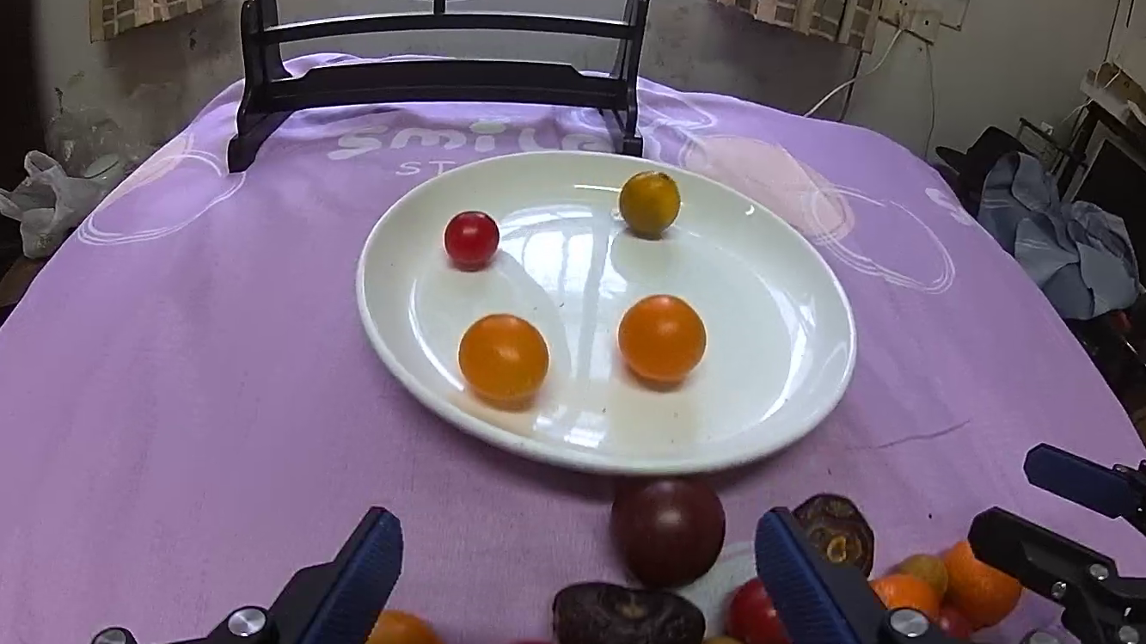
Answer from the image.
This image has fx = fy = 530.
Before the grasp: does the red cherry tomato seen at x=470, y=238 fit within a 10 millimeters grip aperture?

no

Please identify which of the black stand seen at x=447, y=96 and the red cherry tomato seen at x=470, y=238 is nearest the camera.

Should be the red cherry tomato.

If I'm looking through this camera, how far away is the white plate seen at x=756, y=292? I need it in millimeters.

About 299 millimeters.

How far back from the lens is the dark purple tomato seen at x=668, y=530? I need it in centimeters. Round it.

Roughly 17 centimeters from the viewpoint.

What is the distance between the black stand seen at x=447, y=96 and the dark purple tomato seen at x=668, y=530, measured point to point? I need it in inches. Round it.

Around 16 inches, point to point.

